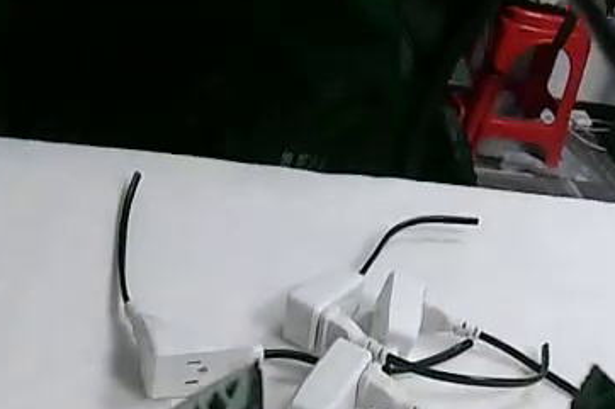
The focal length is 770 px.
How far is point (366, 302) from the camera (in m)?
0.390
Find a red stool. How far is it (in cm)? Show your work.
Location: (524, 31)
Edge pixels: (510, 138), (545, 11)
Apparent size = √((545 − 510)² + (138 − 11)²) = 132 px
True size ≈ 27.6 cm
Distance = focal length × true size / apparent size = 770 × 27.6 / 132 = 161.0 cm
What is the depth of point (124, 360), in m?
0.338
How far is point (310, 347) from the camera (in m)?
0.361
